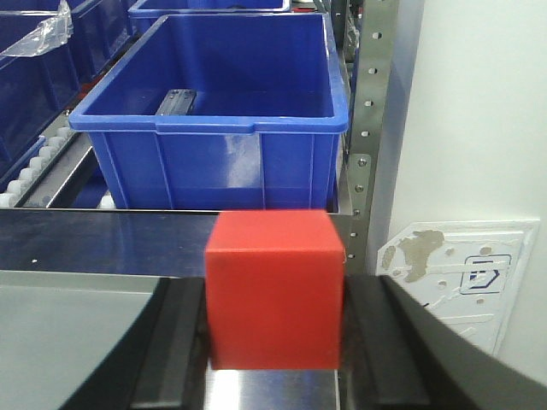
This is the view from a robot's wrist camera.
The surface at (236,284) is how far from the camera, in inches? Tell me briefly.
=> Looks like 3.8in.
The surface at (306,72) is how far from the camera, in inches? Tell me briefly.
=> Looks like 36.5in.
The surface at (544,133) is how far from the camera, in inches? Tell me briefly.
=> Looks like 29.5in.
